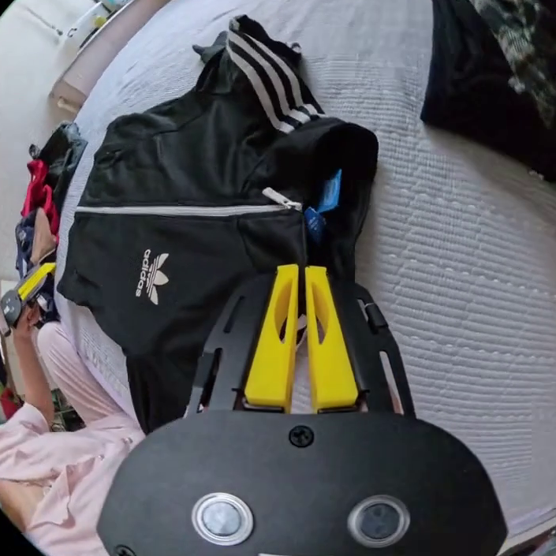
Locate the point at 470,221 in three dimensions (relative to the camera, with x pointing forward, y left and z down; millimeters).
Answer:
(149, -175, -51)

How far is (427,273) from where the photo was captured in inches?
6.46

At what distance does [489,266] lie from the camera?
0.140 meters

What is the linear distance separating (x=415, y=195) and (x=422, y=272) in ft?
0.238

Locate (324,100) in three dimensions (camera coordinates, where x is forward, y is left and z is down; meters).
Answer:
(0.210, -0.050, -0.214)

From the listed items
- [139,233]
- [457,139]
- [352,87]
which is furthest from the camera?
[139,233]

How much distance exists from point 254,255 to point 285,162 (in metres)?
0.094

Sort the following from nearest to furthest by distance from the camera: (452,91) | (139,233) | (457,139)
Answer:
(452,91), (457,139), (139,233)

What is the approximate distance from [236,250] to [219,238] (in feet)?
0.087

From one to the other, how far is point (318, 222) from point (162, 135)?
1.054ft

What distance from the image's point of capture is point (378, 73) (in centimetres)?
18.6

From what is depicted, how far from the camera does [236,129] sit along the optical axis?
24.0cm

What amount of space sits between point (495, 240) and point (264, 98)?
28.2 centimetres

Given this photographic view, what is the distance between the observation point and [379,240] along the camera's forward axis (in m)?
0.182

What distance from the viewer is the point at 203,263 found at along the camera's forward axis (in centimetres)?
23.7

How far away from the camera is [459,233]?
6.03 inches

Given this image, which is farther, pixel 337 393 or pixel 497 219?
pixel 497 219

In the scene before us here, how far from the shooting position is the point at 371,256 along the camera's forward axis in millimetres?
184

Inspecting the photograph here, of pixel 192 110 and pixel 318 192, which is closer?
pixel 318 192

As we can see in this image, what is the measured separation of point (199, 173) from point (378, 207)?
0.218 metres

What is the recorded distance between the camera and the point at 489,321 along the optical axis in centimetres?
13.8

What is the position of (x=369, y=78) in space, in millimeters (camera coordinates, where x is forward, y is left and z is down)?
(190, -107, -249)

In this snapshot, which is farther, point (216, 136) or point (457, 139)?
point (216, 136)
